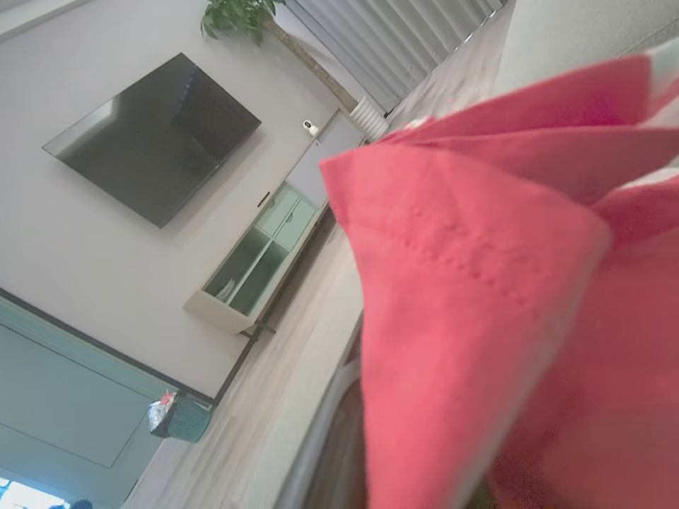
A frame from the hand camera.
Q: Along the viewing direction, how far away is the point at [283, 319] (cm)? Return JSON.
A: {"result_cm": 220.4}
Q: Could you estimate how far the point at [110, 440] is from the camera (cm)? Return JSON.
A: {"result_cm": 223.1}
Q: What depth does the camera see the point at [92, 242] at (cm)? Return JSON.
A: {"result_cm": 218.8}
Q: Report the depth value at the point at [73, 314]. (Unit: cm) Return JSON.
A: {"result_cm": 202.0}
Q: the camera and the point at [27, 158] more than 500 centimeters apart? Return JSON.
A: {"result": false}
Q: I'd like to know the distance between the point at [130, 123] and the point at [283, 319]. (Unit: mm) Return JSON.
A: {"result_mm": 1606}
